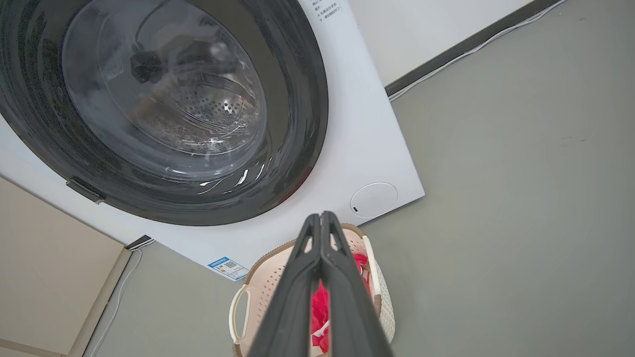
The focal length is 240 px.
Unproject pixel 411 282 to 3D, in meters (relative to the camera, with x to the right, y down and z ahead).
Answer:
(0.198, 0.177, 0.513)

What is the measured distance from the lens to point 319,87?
37.3 cm

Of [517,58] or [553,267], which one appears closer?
[553,267]

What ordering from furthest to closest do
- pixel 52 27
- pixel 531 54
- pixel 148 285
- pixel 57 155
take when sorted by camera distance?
pixel 148 285 > pixel 531 54 > pixel 57 155 > pixel 52 27

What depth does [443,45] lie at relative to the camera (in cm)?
109.2

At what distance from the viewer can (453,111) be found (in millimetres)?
785

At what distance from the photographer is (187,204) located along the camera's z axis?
0.515 m

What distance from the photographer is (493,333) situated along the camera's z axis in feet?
1.270

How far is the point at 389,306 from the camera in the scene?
42.7 cm

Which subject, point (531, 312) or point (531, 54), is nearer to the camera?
point (531, 312)

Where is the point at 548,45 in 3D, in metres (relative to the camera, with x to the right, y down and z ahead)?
(0.764, -0.509, 0.763)

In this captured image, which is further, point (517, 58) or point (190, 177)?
point (517, 58)

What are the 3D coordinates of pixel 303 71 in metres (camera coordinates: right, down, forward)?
(-0.020, -0.188, 0.356)

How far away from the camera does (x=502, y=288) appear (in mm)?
419

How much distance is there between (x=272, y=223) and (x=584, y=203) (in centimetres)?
63.7

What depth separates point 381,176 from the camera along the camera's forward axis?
1.806 ft

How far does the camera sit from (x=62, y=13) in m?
0.290

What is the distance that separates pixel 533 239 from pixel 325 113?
443 millimetres

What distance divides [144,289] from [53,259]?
0.620 meters

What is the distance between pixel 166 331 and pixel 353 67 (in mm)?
1051

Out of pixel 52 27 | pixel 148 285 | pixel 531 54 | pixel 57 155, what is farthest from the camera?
pixel 148 285

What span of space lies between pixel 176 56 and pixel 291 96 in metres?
0.196

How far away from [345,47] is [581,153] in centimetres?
54.6
